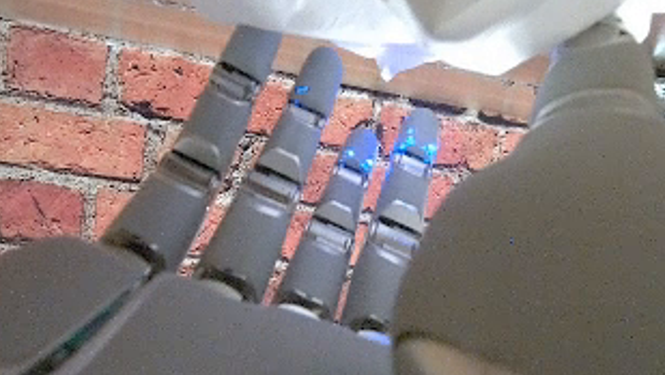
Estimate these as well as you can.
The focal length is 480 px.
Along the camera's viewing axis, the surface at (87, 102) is 0.489 m out.
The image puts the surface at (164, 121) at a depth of 0.513 m.
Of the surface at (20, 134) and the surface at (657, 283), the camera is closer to the surface at (657, 283).
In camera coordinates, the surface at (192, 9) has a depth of 0.263 m.
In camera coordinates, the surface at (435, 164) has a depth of 0.629 m.
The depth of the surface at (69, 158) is 0.492 m.
